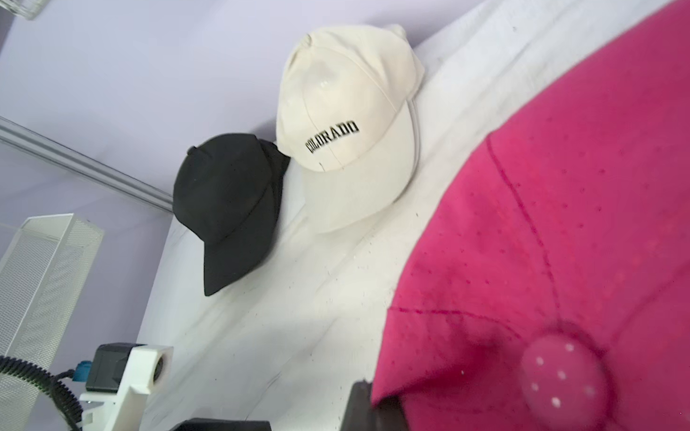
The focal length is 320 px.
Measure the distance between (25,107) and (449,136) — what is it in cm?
75.5

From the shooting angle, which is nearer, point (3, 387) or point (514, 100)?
point (514, 100)

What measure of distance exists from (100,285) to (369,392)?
817mm

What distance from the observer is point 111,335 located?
700 mm

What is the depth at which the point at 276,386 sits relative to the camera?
383 mm

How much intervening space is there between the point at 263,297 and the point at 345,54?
317mm

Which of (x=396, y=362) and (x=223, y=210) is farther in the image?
(x=223, y=210)

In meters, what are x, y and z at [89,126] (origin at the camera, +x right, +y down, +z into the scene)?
(-0.492, -0.162, 0.662)

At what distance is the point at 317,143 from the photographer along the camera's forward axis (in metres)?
0.395

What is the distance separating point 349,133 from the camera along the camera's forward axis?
1.229 feet

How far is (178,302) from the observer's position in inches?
24.76

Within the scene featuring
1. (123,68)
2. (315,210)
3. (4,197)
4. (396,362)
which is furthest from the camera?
(4,197)

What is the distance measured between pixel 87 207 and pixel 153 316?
10.77 inches

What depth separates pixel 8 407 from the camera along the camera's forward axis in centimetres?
47.0

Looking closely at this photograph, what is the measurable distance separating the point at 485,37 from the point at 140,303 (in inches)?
32.74

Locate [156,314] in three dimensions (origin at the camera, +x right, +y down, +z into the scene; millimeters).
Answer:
(-377, 186, 673)

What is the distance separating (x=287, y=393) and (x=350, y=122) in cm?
29.7

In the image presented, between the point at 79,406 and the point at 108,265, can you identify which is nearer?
the point at 79,406

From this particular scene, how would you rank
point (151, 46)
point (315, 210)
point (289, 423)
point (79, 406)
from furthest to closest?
point (151, 46)
point (315, 210)
point (289, 423)
point (79, 406)

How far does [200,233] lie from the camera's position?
52.8 centimetres

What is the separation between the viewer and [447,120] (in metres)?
0.365

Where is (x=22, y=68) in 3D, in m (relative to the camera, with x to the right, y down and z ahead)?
(-0.516, -0.221, 0.558)

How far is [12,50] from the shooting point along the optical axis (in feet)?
1.738
